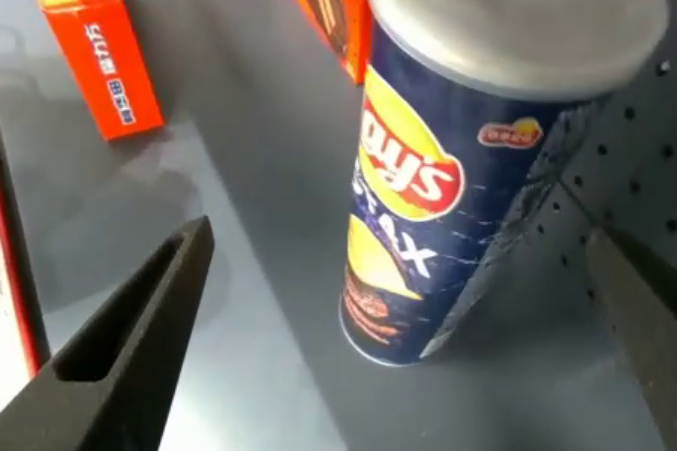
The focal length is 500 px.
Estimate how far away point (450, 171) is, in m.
0.136
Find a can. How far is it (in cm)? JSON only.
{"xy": [502, 56], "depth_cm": 10.6}
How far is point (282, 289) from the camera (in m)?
0.306
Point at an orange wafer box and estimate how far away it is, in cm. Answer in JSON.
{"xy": [83, 5], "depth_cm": 26.4}
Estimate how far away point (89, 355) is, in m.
0.081
